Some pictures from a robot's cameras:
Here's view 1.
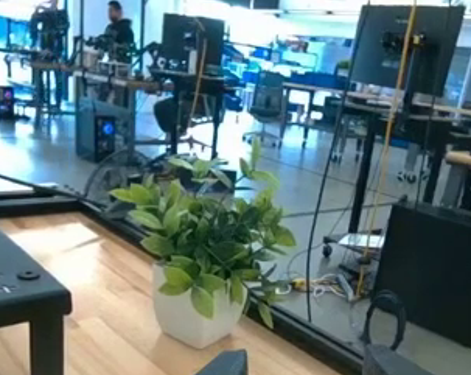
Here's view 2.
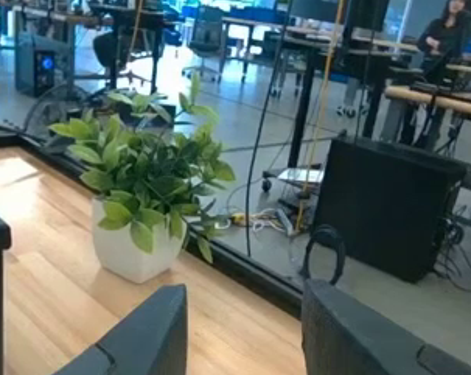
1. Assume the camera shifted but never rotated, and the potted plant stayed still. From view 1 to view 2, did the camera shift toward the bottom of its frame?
yes
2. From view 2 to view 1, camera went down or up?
up
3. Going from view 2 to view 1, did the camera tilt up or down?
up
